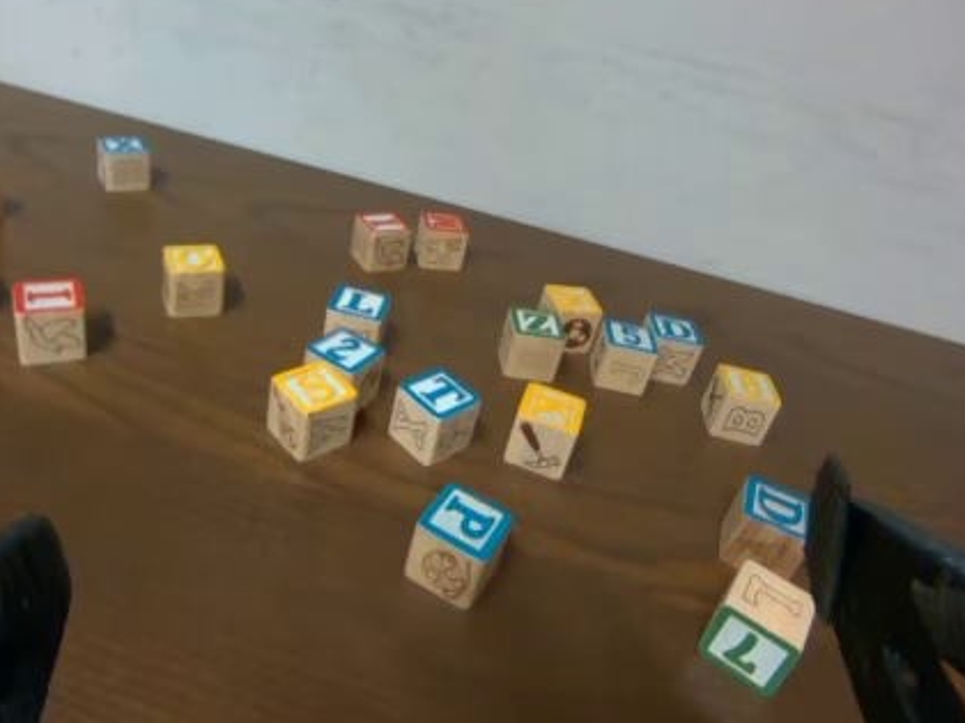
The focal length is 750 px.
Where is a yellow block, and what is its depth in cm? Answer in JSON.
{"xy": [552, 409], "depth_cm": 36.1}
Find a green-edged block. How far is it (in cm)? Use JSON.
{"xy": [740, 646], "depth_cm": 28.5}
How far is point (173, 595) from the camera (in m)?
0.274
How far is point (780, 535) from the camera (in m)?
0.320
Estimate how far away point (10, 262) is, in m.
0.433
